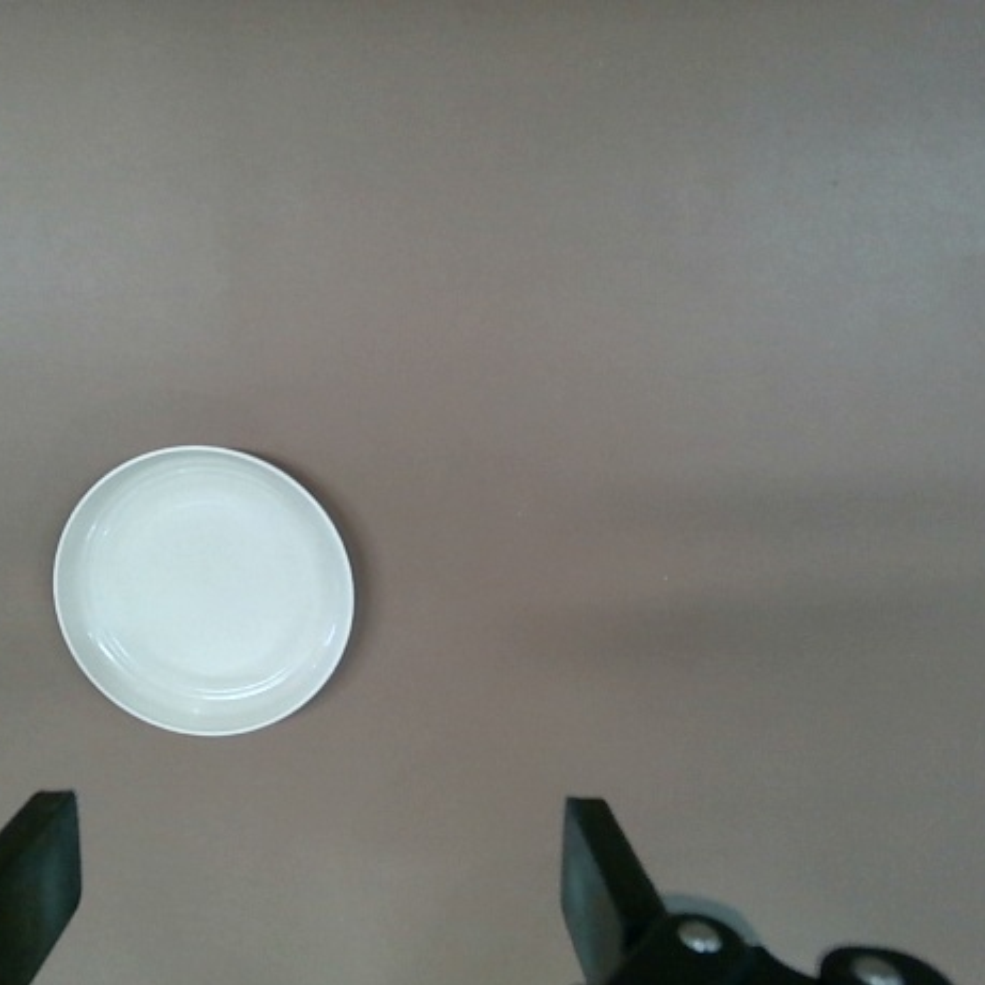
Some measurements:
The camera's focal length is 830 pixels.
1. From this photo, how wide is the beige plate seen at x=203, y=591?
My estimate is 200 mm.
